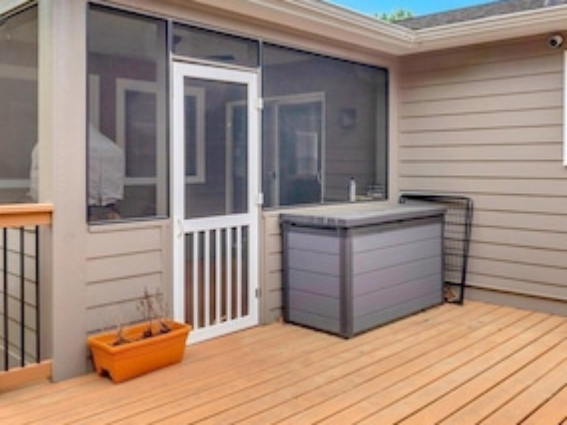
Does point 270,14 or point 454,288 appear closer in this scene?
point 270,14

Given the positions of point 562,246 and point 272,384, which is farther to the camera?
point 562,246

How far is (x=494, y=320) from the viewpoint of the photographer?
15.6ft

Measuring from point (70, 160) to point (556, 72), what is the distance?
158 inches

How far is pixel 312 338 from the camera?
4.26 meters

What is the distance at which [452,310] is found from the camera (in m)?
5.07

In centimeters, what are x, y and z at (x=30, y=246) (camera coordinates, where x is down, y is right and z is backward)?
(21, -171, -378)

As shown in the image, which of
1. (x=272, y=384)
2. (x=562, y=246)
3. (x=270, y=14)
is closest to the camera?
(x=272, y=384)

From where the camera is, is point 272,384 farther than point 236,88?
No

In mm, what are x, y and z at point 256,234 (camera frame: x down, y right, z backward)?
(157, -213, -4439)

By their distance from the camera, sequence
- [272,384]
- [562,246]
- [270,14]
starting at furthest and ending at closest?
[562,246] → [270,14] → [272,384]

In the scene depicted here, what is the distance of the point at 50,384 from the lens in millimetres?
3352

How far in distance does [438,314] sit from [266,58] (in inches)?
104

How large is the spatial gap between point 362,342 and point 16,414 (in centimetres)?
230

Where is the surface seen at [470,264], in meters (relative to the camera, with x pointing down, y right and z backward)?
(0.48, 1.80, -5.45)

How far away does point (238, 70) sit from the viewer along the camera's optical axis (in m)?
4.17

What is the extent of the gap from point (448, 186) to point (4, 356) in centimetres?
419

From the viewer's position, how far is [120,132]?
11.7ft

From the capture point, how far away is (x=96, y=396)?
10.5 feet

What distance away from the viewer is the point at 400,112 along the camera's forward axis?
5774mm

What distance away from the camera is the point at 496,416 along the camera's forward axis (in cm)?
297

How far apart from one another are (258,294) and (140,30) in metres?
2.20

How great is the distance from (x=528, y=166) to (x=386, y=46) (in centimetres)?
168
